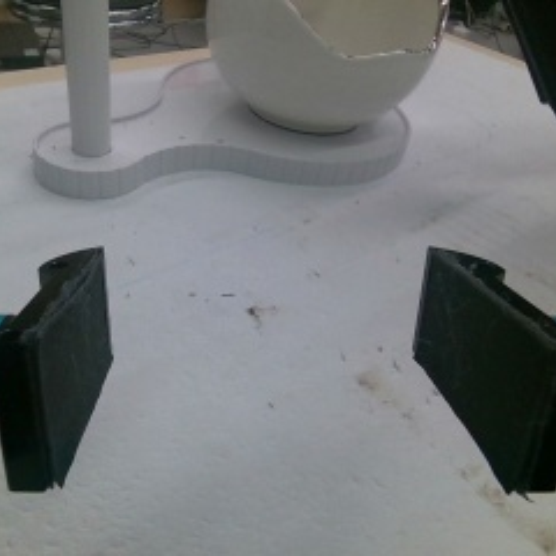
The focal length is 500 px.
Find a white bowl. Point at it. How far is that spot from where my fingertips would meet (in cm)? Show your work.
Where the fingertips would meet: at (263, 311), depth ≈ 11.4 cm
White bowl: at (323, 61), depth ≈ 25.4 cm
Forward = object depth - fingertip depth = 25.4 - 11.4 = 14.0 cm
Right of the fingertips ≈ 4.2 cm
Down from the fingertips ≈ -11.7 cm
Distance = √(forward² + right² + down²) = √(14.0² + 4.2² + (-11.7)²) = 18.7 cm
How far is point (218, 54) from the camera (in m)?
0.290
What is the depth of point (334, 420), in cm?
17.3
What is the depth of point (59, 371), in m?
0.080
